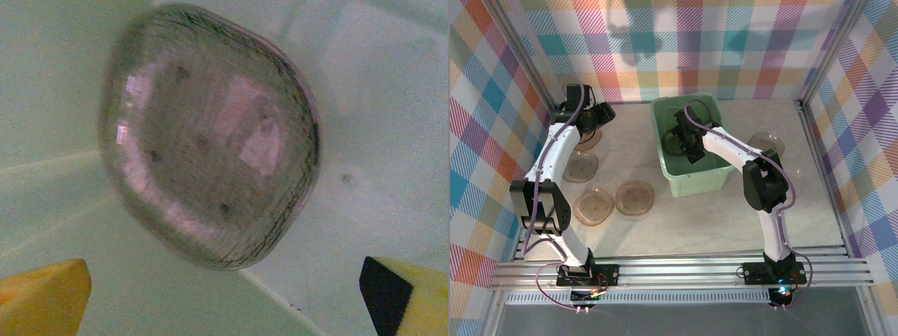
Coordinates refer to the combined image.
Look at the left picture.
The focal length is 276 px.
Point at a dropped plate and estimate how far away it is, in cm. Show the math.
Position in the image: (211, 140)
Endpoints: (106, 74), (304, 197)
Size in pixels = sqrt((304 - 106)^2 + (197 - 74)^2) = 233 px
Actual size: about 15.0 cm
Depth = focal length * actual size / size in pixels = 276 * 15.0 / 233 = 17.8 cm
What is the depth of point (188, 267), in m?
0.189
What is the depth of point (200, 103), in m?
0.173
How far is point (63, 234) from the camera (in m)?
0.176
